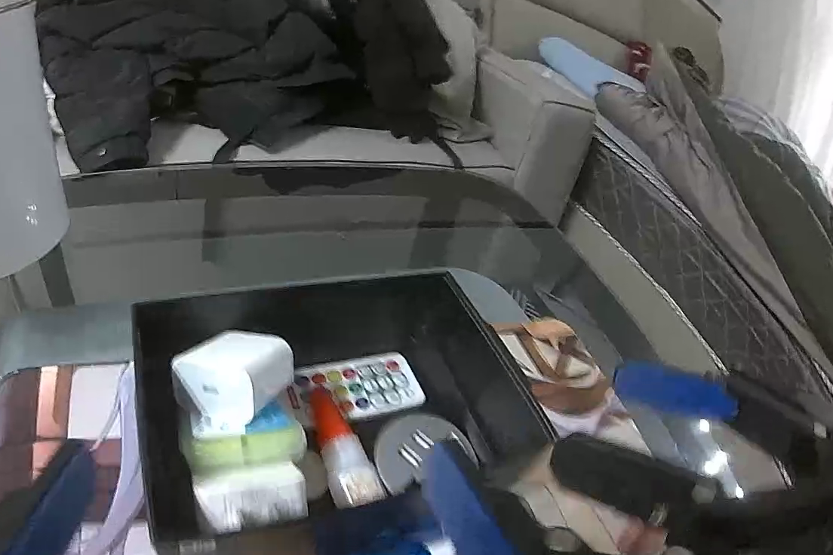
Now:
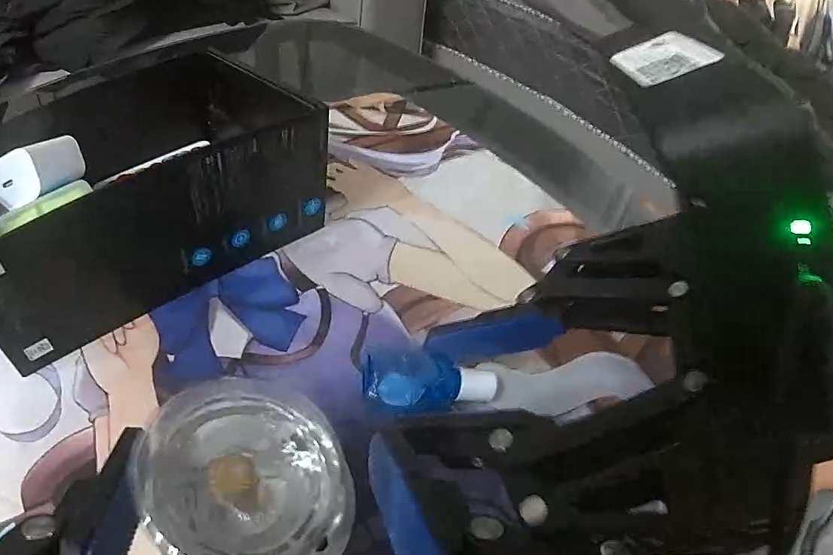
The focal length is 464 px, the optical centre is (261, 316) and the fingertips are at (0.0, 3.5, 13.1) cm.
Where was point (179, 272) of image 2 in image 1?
[362, 539]
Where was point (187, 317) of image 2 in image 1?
out of view
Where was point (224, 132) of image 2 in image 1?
[424, 355]
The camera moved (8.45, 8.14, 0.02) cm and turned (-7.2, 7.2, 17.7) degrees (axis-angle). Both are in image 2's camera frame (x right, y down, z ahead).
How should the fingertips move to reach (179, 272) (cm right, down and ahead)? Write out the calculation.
Same point in image 1: (362, 539)
Lens distortion: too large to triangulate
Depth by eye ≈ 20.6 cm
Right of the camera = (x - centre x) × depth / focal length = (179 - 261) × 20.6 / 464 = -3.6 cm
Down from the camera = (y - centre y) × depth / focal length = (272 - 316) × 20.6 / 464 = -2.0 cm
Offset = (right, down, depth) - fingertips = (-3.6, -2.0, 20.6) - (0.0, 3.5, 13.1) = (-3.6, -5.5, 7.5) cm
Would closing now pinch that exact spot? no
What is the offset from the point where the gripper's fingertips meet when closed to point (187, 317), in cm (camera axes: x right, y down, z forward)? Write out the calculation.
Same point in image 1: out of view, so can't triangulate
Depth by eye ≈ 20.9 cm
Right of the camera = (x - centre x) × depth / focal length = (187 - 261) × 20.9 / 464 = -3.3 cm
Down from the camera = (y - centre y) × depth / focal length = (317 - 316) × 20.9 / 464 = 0.0 cm
Offset = (right, down, depth) - fingertips = (-3.3, 0.0, 20.9) - (0.0, 3.5, 13.1) = (-3.3, -3.5, 7.8) cm
Would closing now pinch that exact spot? no
